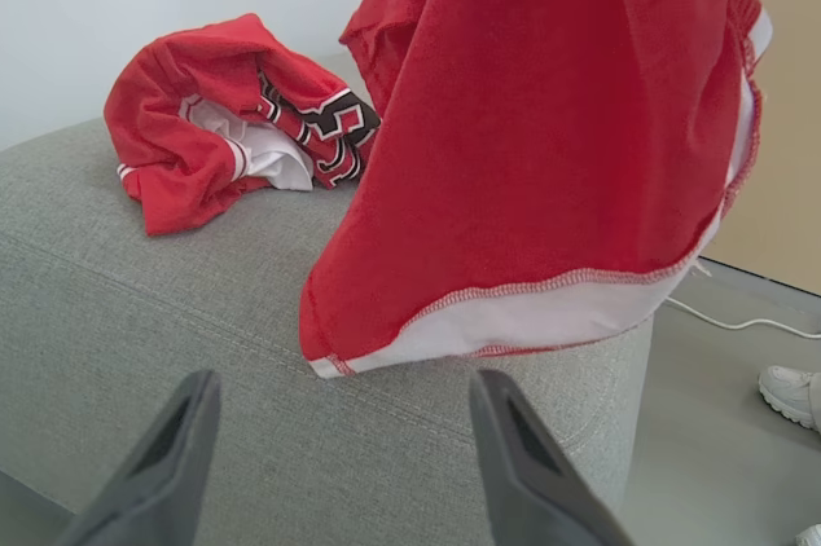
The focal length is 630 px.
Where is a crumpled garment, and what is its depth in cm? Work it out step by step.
Location: (185, 120)
Opposite edges: (115, 151), (346, 82)
Size in pixels = sqrt((346 - 115)^2 + (151 - 82)^2) = 241 px
True size: about 16.3 cm
Distance = focal length * true size / size in pixels = 630 * 16.3 / 241 = 42.6 cm
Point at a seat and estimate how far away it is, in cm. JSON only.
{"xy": [132, 304], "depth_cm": 39.6}
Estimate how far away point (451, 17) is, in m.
0.232
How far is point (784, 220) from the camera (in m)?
1.297
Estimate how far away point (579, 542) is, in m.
0.080
